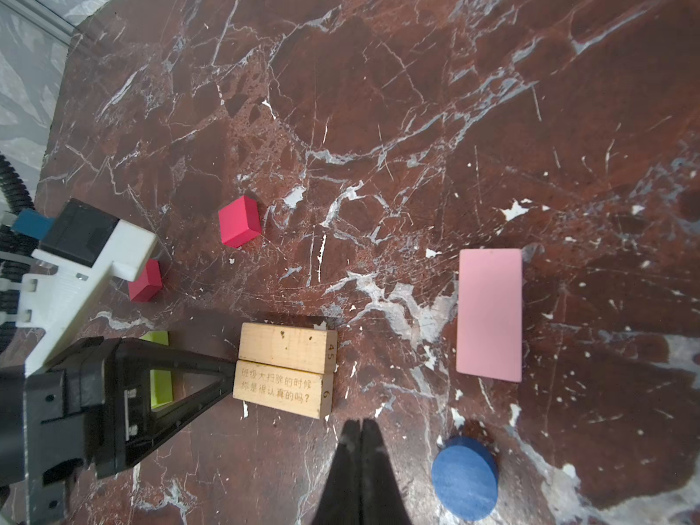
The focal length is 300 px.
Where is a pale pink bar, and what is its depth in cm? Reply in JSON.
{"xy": [491, 268], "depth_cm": 15.1}
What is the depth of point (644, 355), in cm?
13.2
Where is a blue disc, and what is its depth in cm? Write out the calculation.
Pixel: (465, 476)
Edge pixels: (432, 478), (497, 478)
Apparent size = 497 - 432 = 65 px
Actual size ~ 3.0 cm
Depth = focal length * actual size / apparent size = 300 * 3.0 / 65 = 13.8 cm
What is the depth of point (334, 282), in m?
0.209
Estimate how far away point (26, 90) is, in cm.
54.0
